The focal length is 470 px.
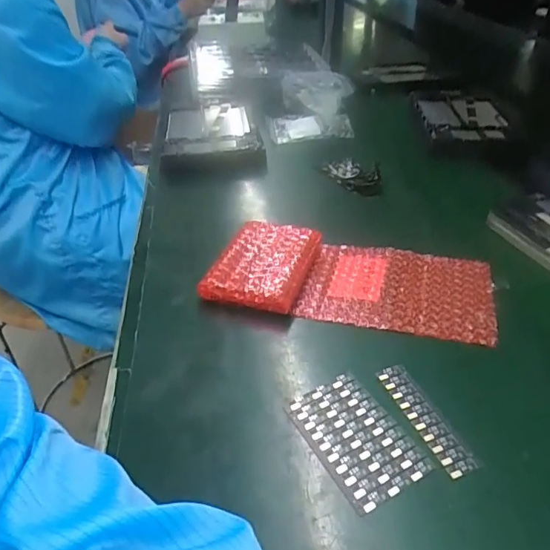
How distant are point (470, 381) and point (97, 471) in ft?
0.906

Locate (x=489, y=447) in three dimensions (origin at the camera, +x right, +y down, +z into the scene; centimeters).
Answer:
(15.0, 12.1, 33.0)

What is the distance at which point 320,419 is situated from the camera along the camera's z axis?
359mm

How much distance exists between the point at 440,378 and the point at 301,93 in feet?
2.265

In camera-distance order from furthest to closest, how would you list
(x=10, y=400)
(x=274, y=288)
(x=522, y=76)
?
(x=522, y=76) > (x=274, y=288) > (x=10, y=400)

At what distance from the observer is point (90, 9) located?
122.8cm

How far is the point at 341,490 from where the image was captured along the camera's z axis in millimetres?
316

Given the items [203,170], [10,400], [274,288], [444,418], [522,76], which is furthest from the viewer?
[522,76]

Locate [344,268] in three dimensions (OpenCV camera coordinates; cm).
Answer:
(7.5, -0.7, 50.4)

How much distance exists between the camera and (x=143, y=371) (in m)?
0.409

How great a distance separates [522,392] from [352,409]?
12.4 centimetres

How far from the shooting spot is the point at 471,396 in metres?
0.358

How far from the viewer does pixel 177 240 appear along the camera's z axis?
58.1 centimetres

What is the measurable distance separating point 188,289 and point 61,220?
383 mm

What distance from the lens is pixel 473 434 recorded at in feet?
1.112

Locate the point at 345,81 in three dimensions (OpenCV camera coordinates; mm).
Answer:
(141, -387, 941)

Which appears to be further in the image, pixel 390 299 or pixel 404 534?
pixel 390 299

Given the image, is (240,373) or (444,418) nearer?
(444,418)

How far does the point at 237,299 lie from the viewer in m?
0.458

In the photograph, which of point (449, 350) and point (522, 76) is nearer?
point (449, 350)

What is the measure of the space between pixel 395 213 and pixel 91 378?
1102 millimetres

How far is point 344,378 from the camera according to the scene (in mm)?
387

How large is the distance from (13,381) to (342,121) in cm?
72.0
